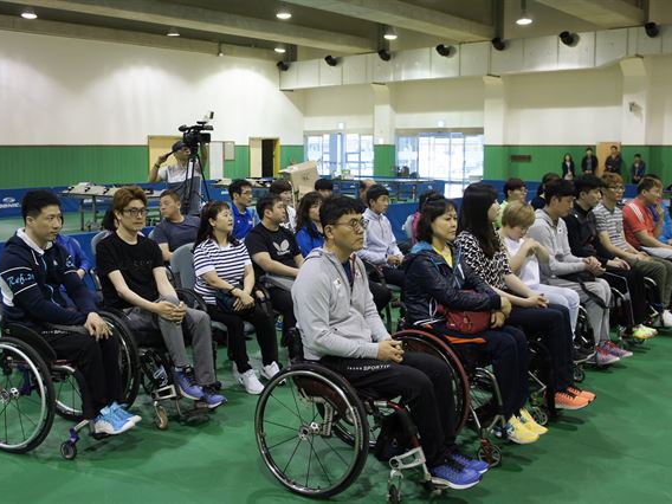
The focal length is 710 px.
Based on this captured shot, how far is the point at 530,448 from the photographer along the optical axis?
3.38 metres

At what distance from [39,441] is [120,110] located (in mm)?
16221

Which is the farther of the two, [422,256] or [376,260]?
[376,260]

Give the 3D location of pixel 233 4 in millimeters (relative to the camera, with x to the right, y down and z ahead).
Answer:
(-2547, -6172, 17758)

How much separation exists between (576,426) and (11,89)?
1599 centimetres

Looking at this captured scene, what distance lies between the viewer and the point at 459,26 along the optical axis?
1631 cm

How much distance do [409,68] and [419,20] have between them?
371cm

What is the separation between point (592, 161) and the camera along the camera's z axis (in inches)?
639

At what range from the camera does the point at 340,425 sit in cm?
334

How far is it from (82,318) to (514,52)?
50.6 ft

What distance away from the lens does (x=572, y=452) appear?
3.34 metres

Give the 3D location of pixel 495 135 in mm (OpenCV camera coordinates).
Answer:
(4079, -2986, 18141)

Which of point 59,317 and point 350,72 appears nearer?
point 59,317

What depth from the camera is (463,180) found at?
65.1 feet

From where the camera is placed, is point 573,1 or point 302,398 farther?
point 573,1

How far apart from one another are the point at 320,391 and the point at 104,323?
3.90ft

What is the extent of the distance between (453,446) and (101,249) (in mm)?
2043

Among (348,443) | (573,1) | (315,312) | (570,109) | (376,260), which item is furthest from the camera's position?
(570,109)

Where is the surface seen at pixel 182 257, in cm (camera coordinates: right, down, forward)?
(-98, 3, 458)

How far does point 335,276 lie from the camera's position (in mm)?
2889

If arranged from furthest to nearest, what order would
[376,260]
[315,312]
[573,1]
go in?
[573,1], [376,260], [315,312]

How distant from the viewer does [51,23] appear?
16.7m

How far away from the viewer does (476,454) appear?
3321 millimetres
